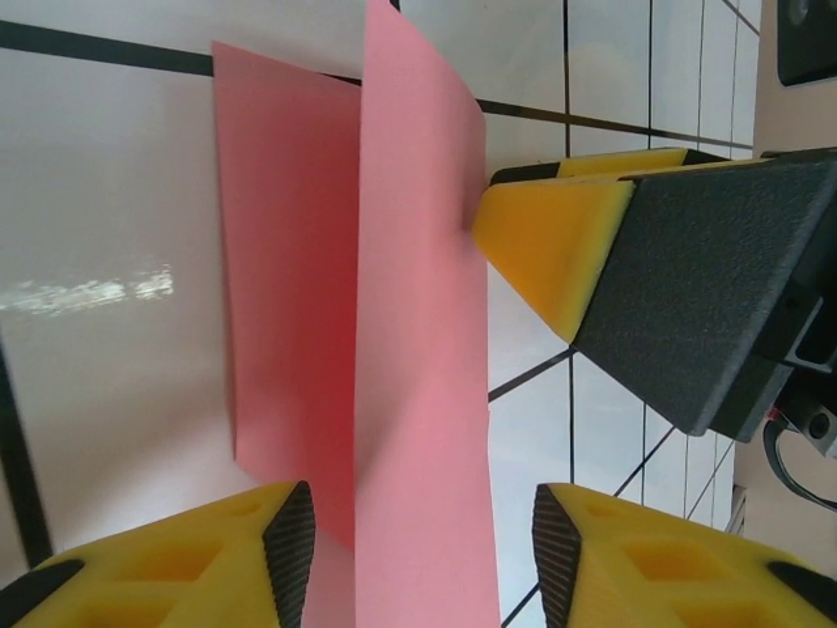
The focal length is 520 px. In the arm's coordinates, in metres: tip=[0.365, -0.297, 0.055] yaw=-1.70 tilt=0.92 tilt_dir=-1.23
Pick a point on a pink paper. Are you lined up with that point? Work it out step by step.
Pink paper: pixel (285, 118)
Where the gripper would land, going straight down: (280, 450)
Gap right in the picture ~ 0.002 m
Gap up in the picture ~ 0.077 m
Picture right, in the arm's axes = (cos(yaw), sin(yaw)) = (cos(-1.70), sin(-1.70)) = (-0.129, -0.992)
Picture up, in the arm's axes = (-sin(yaw), cos(yaw)) = (0.992, -0.129)
Move = gap right * picture right + gap up * picture up = 0.002 * (-0.129, -0.992) + 0.077 * (0.992, -0.129) = (0.076, -0.012) m
New position = tip + move = (0.365, -0.297) + (0.076, -0.012) = (0.441, -0.309) m
Distance to move = sqrt(0.076**2 + (-0.012)**2) = 0.077 m
Lined up (within 0.02 m)? 0.077 >= 0.02, so no
